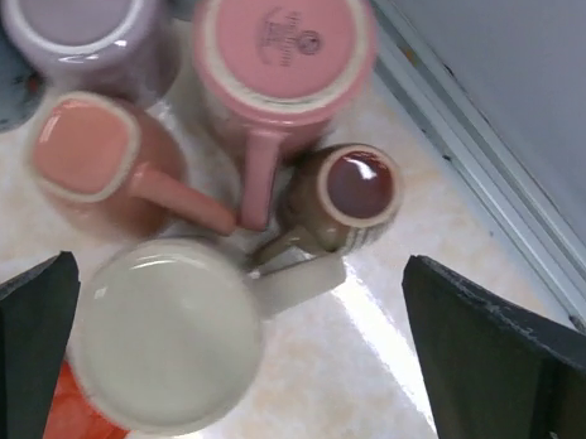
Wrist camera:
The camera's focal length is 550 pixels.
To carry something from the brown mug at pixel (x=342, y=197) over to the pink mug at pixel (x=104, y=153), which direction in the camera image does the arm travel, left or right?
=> left
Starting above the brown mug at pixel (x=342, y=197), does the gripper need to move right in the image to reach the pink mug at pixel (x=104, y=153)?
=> no
